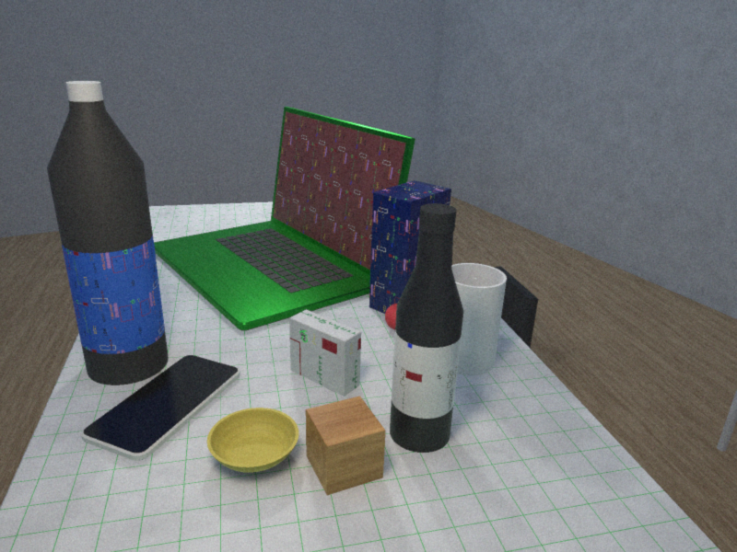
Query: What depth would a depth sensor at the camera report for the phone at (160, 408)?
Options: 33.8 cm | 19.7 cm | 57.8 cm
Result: 57.8 cm
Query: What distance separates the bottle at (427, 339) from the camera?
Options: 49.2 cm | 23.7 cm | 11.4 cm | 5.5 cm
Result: 49.2 cm
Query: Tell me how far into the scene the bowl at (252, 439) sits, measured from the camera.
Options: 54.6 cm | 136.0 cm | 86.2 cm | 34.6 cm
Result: 54.6 cm
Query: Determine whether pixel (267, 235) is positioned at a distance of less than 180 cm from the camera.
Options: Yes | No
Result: Yes
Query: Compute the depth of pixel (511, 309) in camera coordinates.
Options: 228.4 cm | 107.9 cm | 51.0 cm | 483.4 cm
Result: 228.4 cm
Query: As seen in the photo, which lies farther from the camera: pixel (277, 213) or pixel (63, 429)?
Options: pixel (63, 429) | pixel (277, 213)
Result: pixel (277, 213)
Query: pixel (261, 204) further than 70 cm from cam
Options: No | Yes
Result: Yes
